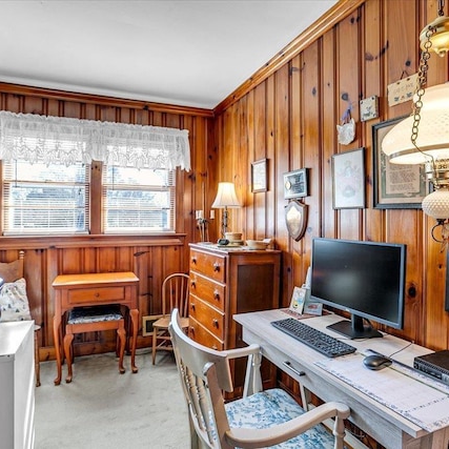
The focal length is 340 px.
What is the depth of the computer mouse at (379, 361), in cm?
133.6
